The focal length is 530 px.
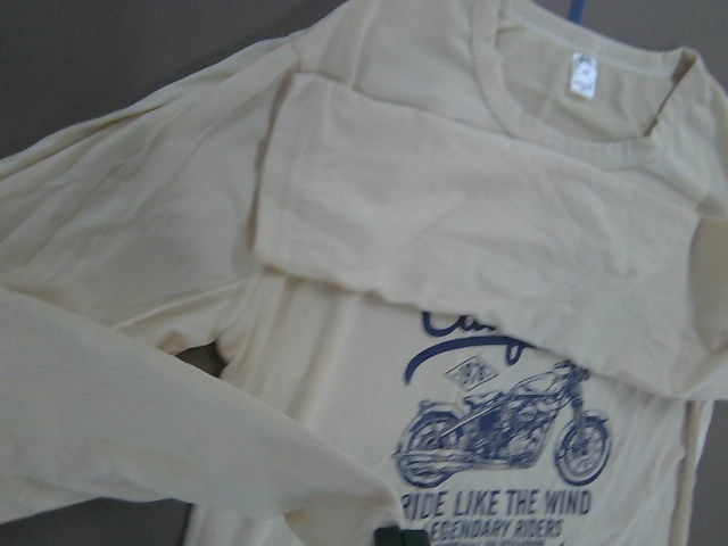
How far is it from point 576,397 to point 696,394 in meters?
0.12

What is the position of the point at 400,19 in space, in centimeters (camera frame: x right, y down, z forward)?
(2.0, -14.4, 29.7)

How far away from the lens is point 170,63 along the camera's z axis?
263 millimetres

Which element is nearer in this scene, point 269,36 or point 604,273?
point 269,36

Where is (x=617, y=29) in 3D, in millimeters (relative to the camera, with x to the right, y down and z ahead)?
(168, -165, 351)

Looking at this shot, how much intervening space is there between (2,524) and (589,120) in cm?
41.1

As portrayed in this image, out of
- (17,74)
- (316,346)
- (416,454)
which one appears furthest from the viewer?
(416,454)

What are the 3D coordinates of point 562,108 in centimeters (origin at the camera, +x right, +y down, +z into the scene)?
(12.9, -10.9, 34.4)

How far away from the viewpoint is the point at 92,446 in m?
0.22

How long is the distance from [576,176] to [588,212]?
0.03m

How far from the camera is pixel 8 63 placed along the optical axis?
24.1cm

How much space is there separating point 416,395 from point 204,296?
0.472 ft

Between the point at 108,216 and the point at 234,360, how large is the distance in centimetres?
9.8

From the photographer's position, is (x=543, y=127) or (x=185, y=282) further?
(x=543, y=127)

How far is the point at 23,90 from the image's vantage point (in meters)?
0.24

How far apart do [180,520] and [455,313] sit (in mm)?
199

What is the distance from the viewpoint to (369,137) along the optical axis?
300 mm

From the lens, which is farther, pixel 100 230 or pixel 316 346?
pixel 316 346

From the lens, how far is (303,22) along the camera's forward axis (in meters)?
0.28

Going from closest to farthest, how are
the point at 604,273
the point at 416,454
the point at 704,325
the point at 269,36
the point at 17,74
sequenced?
the point at 17,74, the point at 269,36, the point at 416,454, the point at 604,273, the point at 704,325

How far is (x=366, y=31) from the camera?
0.29 meters

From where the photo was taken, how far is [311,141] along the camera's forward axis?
28.9cm

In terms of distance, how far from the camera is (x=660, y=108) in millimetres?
372
